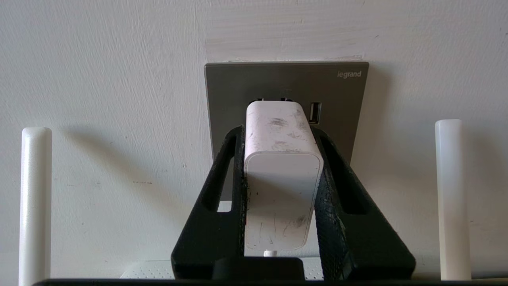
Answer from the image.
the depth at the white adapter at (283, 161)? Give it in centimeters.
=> 9.6 cm
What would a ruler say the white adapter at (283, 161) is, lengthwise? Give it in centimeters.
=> 7.0 cm
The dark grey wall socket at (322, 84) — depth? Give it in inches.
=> 5.8 in
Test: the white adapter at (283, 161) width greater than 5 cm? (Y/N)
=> N
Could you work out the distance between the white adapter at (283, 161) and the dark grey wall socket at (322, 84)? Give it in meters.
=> 0.072 m
